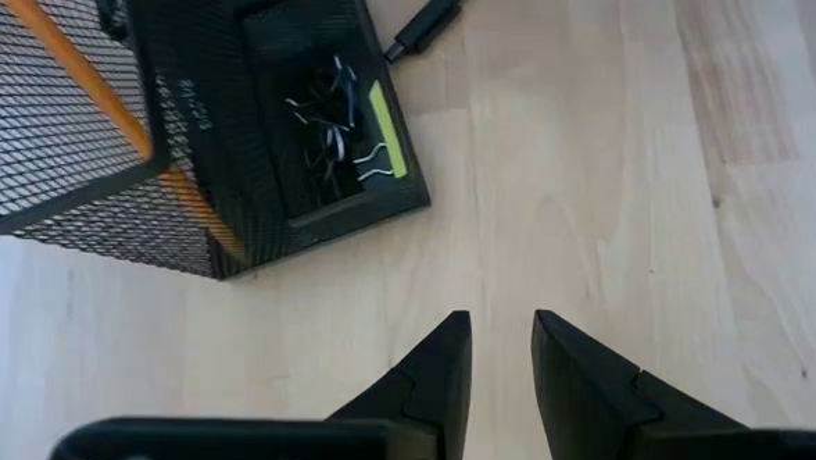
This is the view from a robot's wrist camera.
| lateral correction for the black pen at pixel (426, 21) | Left |
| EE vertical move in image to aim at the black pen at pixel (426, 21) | Up |
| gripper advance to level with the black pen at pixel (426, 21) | 141 mm |
